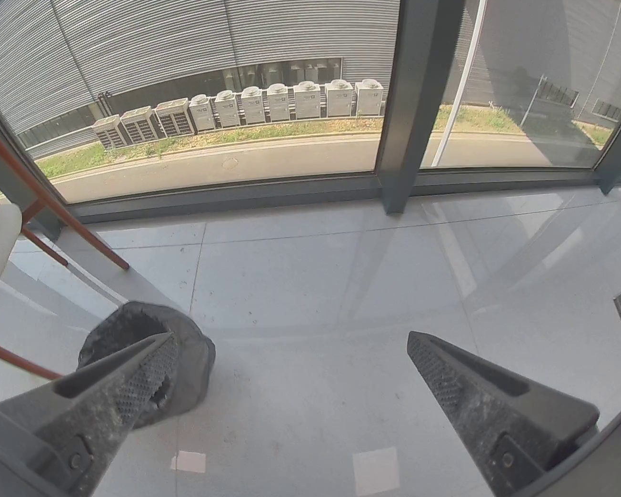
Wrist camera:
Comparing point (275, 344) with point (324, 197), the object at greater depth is point (324, 197).
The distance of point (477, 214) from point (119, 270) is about 135.8 cm.
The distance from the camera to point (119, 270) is 73.9 cm.
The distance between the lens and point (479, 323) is 64.6 cm.
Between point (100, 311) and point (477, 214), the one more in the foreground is point (100, 311).
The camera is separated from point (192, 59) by 51.0 cm.
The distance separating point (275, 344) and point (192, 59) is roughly 80.8 cm.
